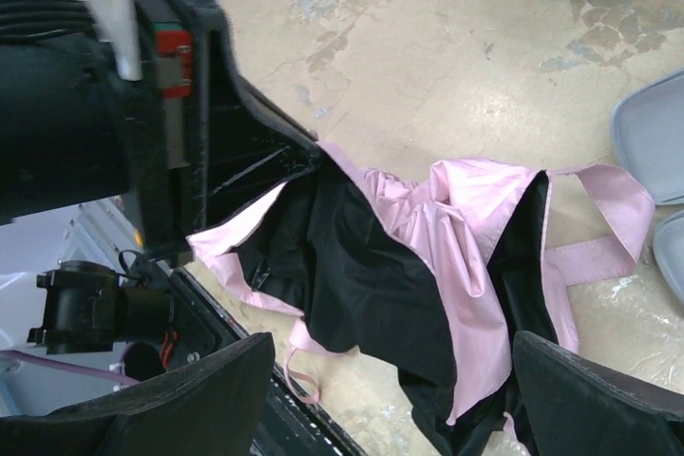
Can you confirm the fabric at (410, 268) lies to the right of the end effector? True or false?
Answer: true
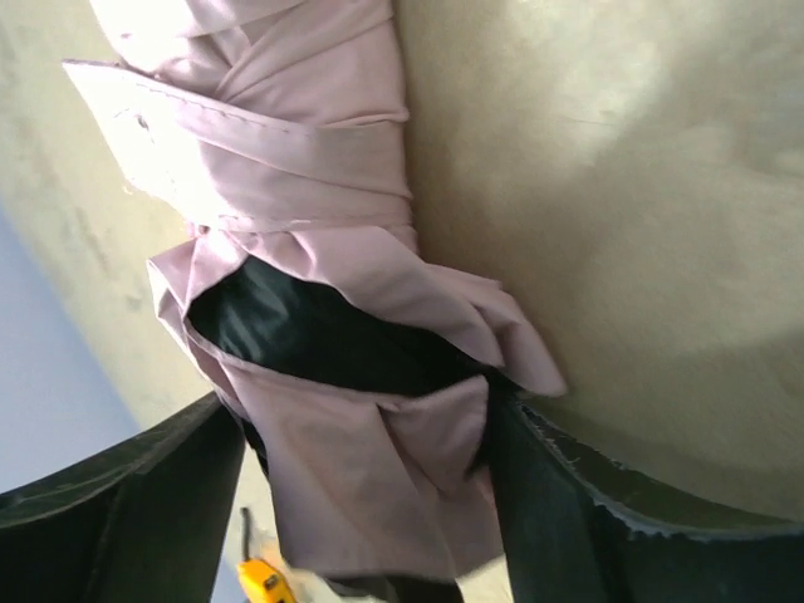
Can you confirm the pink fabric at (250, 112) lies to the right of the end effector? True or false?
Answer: false
